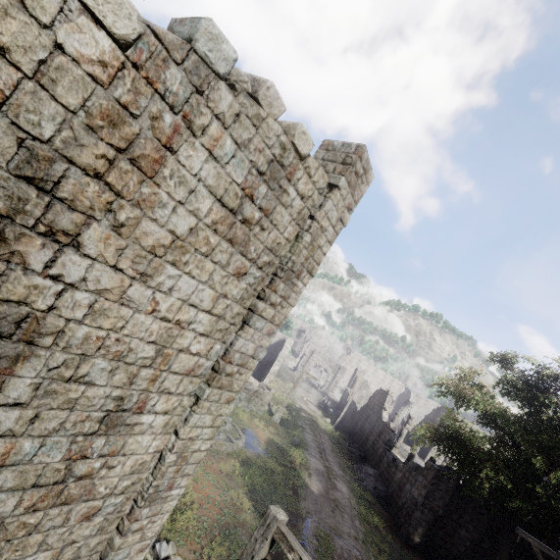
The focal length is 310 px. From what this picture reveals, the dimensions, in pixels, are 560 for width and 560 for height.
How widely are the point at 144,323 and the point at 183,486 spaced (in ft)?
16.3

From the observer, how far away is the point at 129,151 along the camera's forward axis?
4.31 meters

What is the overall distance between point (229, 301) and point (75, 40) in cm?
476

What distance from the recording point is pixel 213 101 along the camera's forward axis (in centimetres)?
490

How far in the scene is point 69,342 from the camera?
15.4 ft

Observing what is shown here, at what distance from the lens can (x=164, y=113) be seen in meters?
4.45

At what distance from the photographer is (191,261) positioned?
5.78m

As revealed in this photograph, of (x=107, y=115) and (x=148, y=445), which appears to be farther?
(x=148, y=445)

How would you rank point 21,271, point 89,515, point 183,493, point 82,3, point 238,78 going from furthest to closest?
point 183,493 → point 89,515 → point 238,78 → point 21,271 → point 82,3

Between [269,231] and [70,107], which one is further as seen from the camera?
[269,231]

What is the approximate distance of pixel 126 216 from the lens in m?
4.61

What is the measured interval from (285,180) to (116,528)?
8.50 m

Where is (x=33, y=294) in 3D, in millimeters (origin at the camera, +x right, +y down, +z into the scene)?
(-3228, 194, 4118)

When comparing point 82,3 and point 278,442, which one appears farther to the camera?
point 278,442

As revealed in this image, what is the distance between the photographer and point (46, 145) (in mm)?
3633

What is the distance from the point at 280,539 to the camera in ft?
16.0

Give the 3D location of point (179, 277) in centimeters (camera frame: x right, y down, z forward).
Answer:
(-183, -5, 572)

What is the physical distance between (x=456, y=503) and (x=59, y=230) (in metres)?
24.3

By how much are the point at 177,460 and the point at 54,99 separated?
7183 millimetres

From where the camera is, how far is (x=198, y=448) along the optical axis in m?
7.67

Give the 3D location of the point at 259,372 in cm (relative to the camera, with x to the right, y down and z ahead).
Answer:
(-240, 1056, 3567)

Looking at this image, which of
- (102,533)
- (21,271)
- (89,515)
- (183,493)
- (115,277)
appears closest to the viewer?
(21,271)

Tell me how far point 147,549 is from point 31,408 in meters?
5.60
